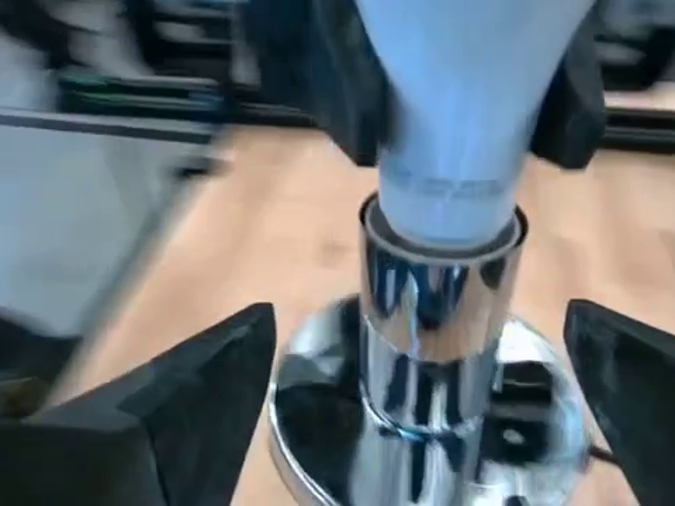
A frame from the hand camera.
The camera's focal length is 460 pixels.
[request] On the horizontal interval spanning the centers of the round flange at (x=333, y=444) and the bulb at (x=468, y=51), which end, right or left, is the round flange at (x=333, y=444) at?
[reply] left
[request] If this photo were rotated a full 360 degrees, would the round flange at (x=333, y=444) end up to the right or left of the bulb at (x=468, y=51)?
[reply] left
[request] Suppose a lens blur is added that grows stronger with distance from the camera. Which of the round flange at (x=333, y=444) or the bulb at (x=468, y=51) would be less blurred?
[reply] the bulb
